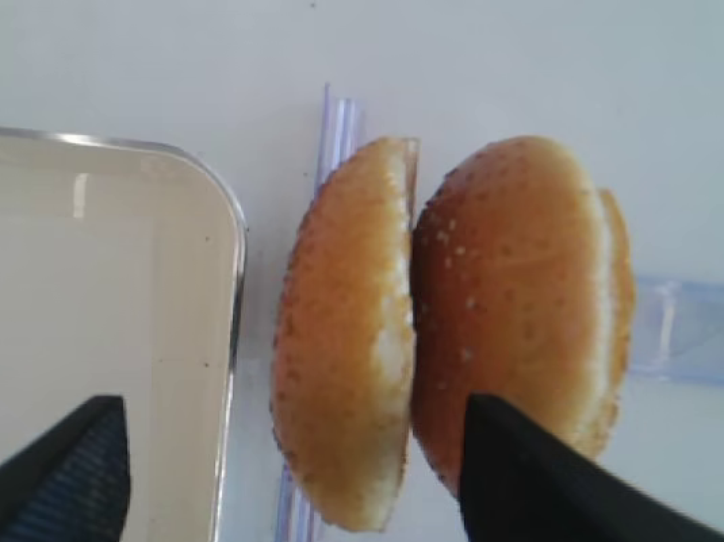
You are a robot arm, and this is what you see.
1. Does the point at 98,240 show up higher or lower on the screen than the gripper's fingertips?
higher
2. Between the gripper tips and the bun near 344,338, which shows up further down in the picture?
the gripper tips
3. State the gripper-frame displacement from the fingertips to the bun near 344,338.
right 1.0 centimeters, up 1.6 centimeters, forward 1.0 centimeters
